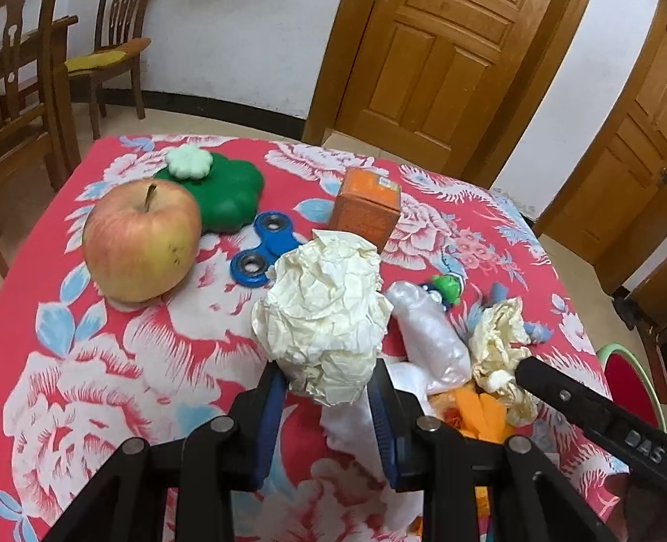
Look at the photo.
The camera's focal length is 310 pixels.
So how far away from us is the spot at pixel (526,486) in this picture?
Roughly 47mm from the viewpoint.

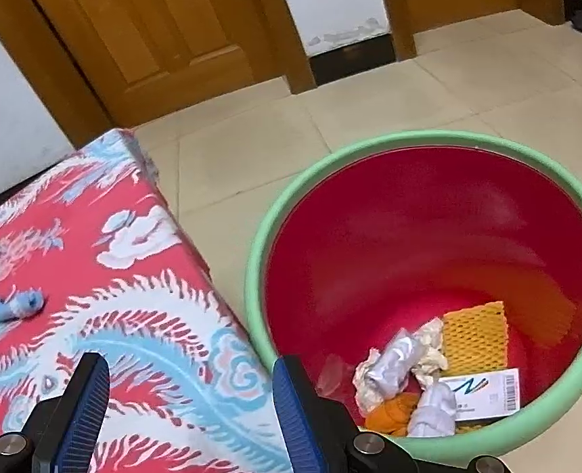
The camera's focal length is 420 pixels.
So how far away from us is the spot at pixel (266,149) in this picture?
Roughly 1348mm from the viewpoint.

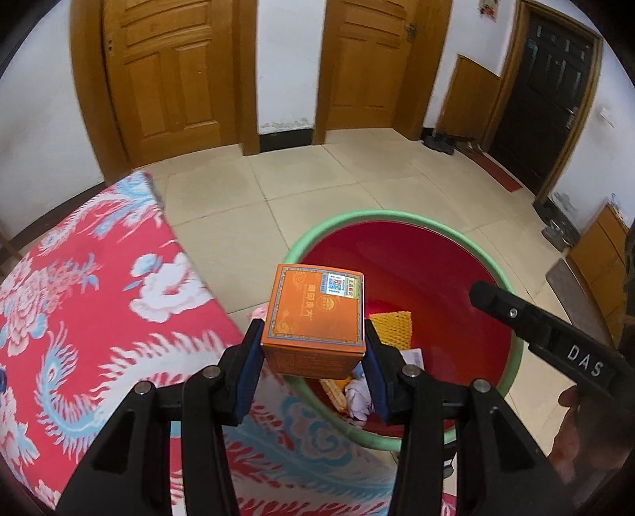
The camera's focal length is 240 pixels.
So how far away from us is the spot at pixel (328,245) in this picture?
Roughly 250mm from the viewpoint.

